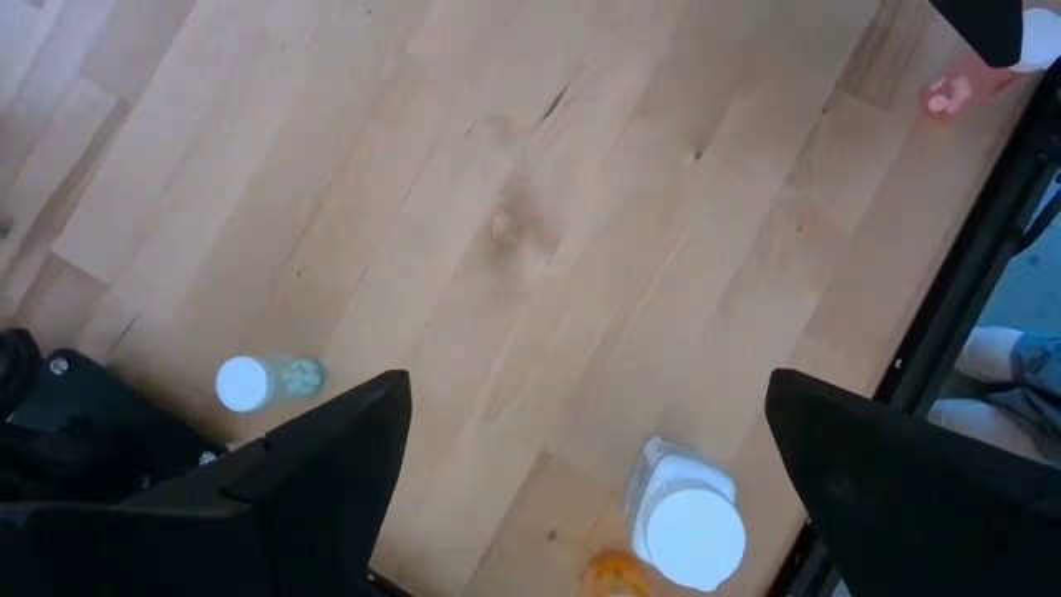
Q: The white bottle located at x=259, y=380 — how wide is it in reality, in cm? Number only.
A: 2.2
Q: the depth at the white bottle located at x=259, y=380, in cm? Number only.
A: 25.6
